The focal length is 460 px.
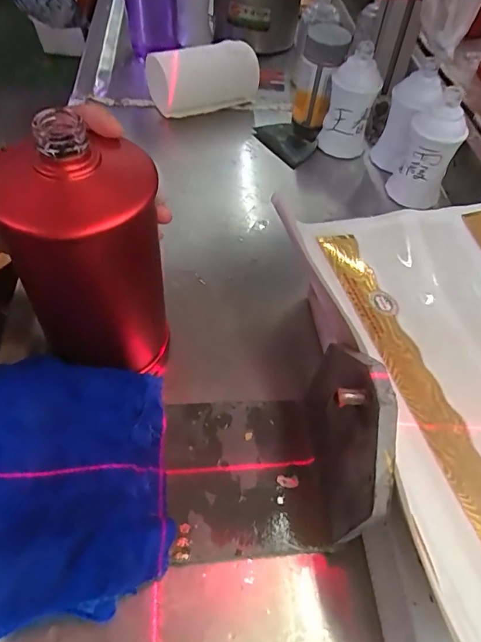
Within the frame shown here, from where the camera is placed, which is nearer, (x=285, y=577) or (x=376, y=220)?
(x=285, y=577)

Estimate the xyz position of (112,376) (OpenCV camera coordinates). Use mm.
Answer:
(-85, 37, 304)

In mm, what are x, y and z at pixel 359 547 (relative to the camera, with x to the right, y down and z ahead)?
(76, 143, 295)

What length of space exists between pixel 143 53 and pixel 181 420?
554mm

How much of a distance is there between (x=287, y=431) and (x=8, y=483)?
17.8 cm

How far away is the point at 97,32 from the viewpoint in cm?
73.7

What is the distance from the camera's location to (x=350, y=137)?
1.744 ft

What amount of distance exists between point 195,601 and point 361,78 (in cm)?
50.8

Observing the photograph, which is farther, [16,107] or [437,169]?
[16,107]

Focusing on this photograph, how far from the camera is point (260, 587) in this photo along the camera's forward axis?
0.28 meters

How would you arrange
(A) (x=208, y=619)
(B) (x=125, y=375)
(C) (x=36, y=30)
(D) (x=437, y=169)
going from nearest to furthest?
(A) (x=208, y=619) → (B) (x=125, y=375) → (D) (x=437, y=169) → (C) (x=36, y=30)

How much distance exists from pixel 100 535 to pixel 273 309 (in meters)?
0.24

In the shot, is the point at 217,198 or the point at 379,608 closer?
the point at 379,608

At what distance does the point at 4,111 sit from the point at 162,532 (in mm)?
2246

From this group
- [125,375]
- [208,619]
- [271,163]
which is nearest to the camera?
[208,619]

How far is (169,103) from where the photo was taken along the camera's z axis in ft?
1.79

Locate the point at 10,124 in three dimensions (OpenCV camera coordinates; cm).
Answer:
(-101.9, -86.9, 199.8)

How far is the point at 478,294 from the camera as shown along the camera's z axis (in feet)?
1.20

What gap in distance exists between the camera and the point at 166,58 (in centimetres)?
52.7

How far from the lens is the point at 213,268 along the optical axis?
1.412 ft

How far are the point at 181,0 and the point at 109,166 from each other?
550 millimetres

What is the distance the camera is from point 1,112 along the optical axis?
199.1cm

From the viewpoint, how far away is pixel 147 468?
0.965 feet
